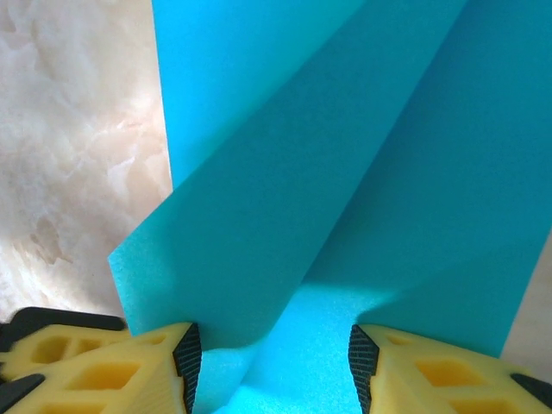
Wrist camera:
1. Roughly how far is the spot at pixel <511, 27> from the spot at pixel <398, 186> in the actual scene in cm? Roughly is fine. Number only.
3
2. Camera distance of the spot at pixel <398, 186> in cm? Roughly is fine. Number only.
7
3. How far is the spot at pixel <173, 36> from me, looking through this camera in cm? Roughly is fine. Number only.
9
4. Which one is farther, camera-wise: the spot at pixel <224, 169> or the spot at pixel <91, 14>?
spot at pixel <91, 14>
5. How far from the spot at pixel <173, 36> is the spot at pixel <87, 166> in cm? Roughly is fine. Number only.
8
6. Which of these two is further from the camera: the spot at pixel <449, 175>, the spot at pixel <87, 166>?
spot at pixel <87, 166>
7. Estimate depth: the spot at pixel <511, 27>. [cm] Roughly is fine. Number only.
6
